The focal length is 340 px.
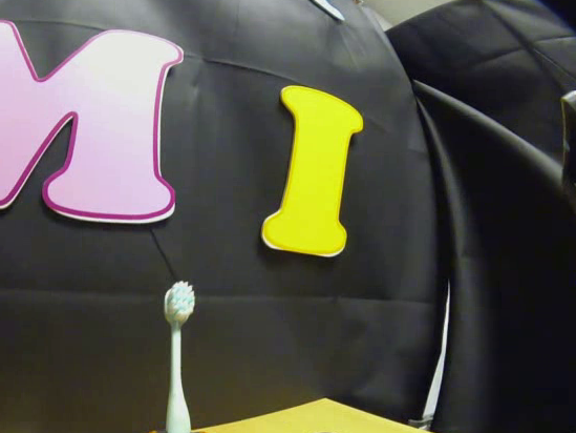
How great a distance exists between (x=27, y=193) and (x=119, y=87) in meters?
0.19

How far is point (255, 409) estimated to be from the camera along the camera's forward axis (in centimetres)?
43.7

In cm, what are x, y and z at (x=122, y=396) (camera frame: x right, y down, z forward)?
(-19.6, 25.1, 32.1)

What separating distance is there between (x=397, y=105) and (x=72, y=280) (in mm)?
890

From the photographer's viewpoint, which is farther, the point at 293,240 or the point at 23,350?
the point at 293,240

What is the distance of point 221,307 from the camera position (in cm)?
42.4

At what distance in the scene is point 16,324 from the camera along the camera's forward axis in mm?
251

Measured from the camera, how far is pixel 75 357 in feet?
0.95

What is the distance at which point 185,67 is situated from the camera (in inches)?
17.49

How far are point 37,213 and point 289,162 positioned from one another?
37.8cm

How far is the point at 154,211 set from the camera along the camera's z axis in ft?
1.25

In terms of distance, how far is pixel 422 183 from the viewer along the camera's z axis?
84.7 centimetres

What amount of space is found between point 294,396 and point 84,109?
57.3 centimetres

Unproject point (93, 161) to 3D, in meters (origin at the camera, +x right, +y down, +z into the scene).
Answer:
(-0.213, -0.082, 0.336)

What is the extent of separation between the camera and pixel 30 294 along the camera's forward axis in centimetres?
26.9

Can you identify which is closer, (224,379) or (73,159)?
(73,159)

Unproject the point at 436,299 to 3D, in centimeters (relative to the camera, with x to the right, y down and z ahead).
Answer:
(41.0, 21.5, 81.9)

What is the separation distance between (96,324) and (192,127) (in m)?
0.31

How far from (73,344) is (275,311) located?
11.43 inches

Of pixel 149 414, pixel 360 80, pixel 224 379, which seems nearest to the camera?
pixel 149 414

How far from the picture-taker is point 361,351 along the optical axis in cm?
60.6

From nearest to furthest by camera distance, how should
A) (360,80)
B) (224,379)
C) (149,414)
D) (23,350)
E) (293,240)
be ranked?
(23,350)
(149,414)
(224,379)
(293,240)
(360,80)

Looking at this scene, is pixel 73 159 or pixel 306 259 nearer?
pixel 73 159
